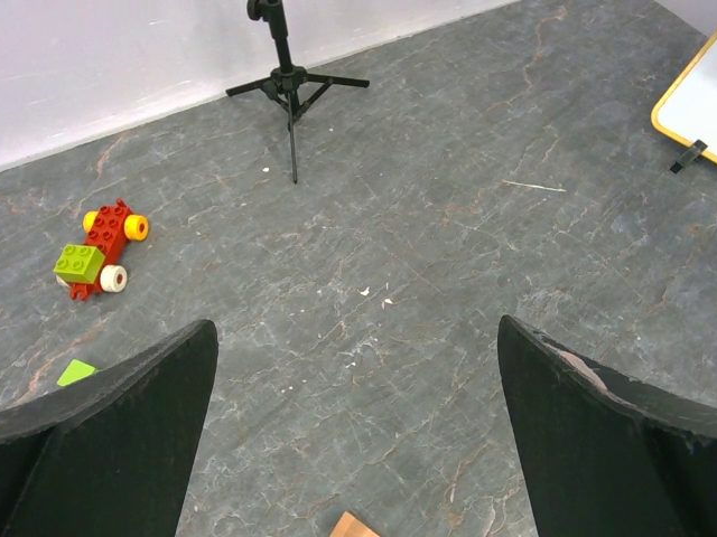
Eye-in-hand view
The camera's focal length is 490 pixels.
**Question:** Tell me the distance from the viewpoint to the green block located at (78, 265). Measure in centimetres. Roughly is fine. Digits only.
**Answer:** 46

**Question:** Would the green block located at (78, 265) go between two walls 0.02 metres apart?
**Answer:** no

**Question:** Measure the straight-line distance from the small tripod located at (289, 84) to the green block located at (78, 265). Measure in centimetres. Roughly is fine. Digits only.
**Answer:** 30

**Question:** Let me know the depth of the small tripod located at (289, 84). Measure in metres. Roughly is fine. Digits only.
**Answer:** 0.55

